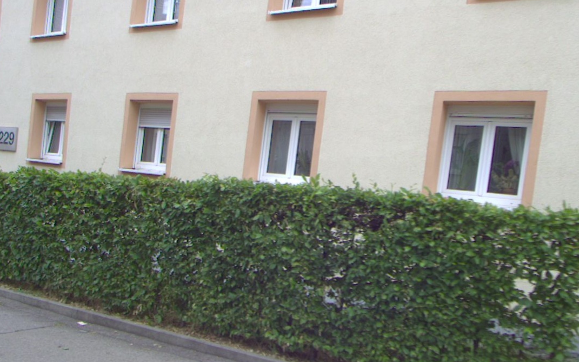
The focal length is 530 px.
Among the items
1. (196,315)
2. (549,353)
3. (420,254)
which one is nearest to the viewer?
(549,353)

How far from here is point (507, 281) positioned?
381 centimetres

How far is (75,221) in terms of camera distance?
6553 millimetres

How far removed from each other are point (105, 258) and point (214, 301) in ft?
6.03

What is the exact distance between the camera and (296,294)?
4718 millimetres

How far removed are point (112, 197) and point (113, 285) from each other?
97 centimetres

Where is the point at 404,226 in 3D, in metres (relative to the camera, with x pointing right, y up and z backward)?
(0.92, -0.35, -4.23)

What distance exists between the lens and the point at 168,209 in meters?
5.89

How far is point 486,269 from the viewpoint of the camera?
12.8 ft

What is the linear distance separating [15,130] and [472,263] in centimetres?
1125

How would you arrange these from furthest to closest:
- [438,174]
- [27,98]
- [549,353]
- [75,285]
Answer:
[27,98], [438,174], [75,285], [549,353]

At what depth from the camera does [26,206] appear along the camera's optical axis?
23.1ft

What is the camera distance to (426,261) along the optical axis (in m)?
4.14

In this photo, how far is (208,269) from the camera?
17.5 feet

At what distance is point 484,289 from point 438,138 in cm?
342

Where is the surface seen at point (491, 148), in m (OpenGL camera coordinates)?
(2.63, 0.40, -6.93)

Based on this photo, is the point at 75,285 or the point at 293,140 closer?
the point at 75,285

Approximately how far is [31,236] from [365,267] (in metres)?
4.64

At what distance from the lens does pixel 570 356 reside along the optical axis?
358 cm

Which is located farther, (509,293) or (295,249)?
(295,249)

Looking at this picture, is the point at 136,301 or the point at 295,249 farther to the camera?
the point at 136,301

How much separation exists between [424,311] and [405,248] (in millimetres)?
510

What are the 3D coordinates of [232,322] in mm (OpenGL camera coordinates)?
(-569, -1359, -5252)
